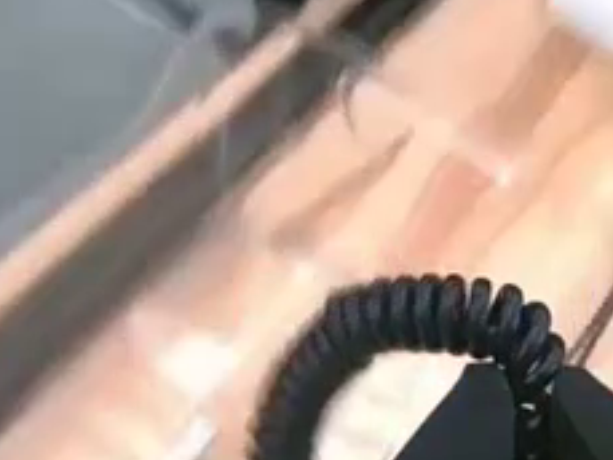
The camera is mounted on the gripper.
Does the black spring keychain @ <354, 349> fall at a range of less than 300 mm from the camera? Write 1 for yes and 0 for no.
1
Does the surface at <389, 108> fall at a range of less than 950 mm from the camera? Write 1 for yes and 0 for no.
1
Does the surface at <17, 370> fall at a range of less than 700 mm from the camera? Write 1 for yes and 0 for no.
1
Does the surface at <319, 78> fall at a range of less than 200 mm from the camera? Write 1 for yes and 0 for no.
0
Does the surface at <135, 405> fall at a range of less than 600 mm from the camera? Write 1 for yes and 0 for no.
1
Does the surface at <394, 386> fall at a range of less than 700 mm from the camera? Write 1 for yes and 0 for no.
1
